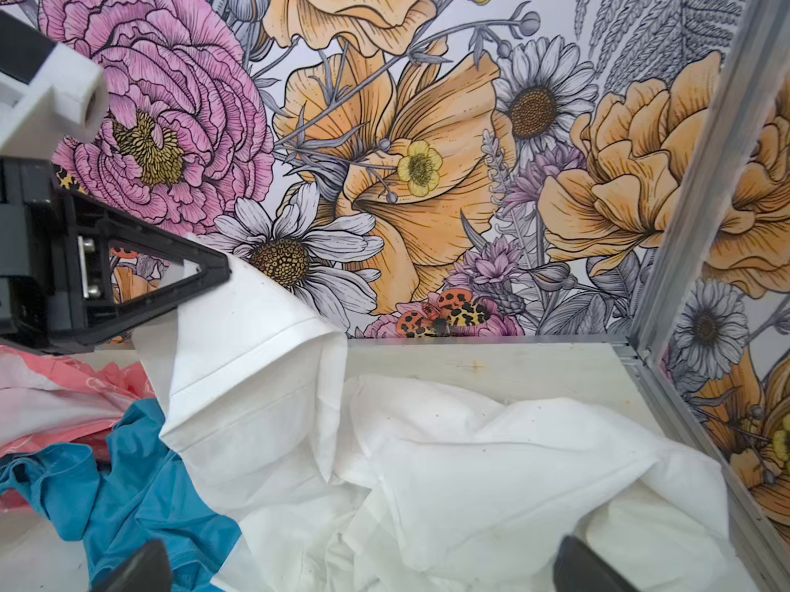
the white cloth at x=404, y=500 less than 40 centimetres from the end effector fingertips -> yes
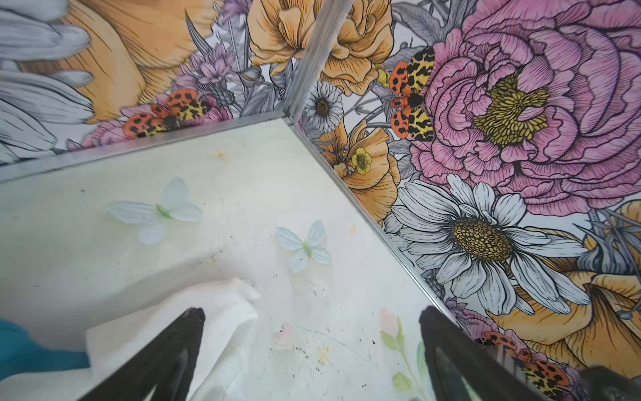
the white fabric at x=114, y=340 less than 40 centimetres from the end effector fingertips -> yes
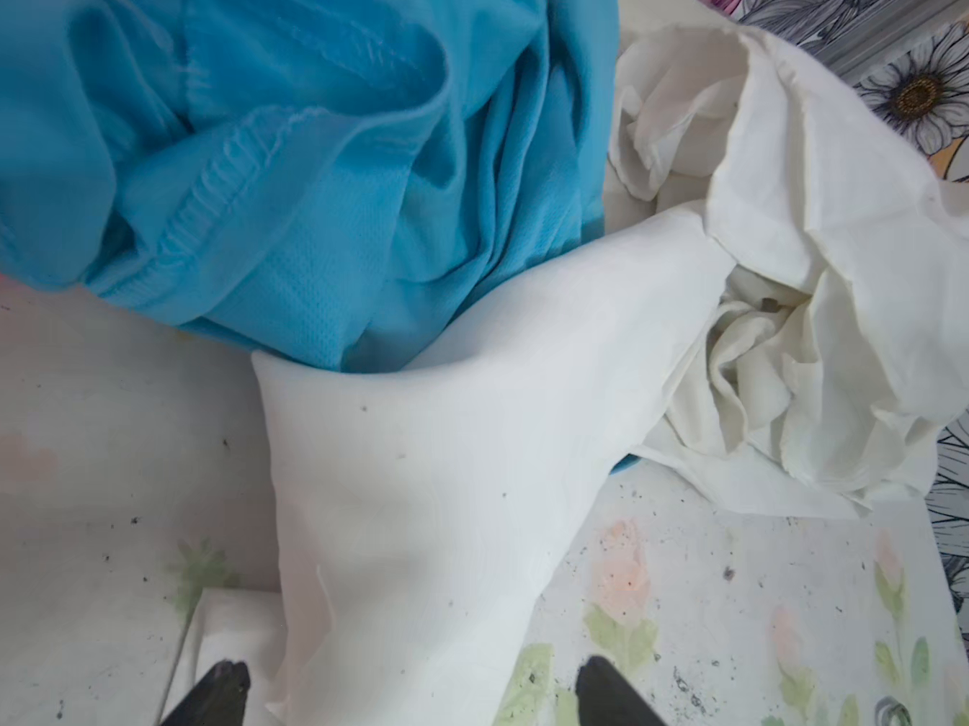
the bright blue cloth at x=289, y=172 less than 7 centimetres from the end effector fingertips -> no
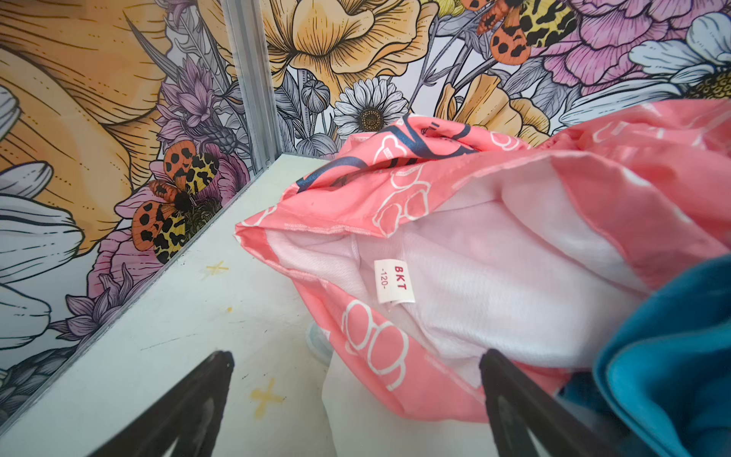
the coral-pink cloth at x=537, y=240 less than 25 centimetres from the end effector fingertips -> yes
